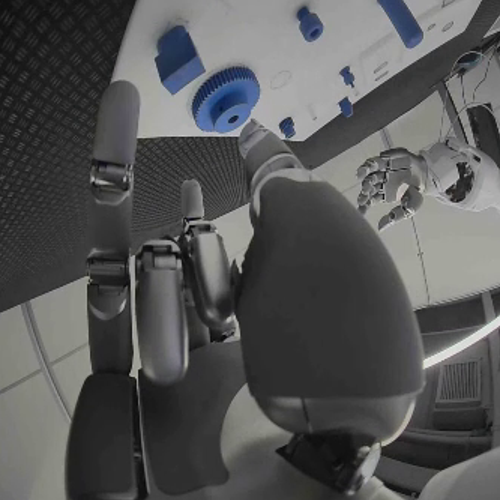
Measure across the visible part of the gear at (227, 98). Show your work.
Actual size ≈ 5.6 cm
Edge pixels: (199, 127), (252, 74)
Apparent size = √((252 − 199)² + (127 − 74)²) = 75 px
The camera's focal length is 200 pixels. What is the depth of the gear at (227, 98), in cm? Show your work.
Depth = focal length × actual size / apparent size = 200 × 5.6 / 75 = 14.9 cm
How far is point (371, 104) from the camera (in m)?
0.439
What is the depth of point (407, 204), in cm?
29.9
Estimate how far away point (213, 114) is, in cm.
15.0
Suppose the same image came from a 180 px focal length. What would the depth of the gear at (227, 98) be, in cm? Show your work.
Depth = focal length × actual size / apparent size = 180 × 5.6 / 75 = 13.4 cm
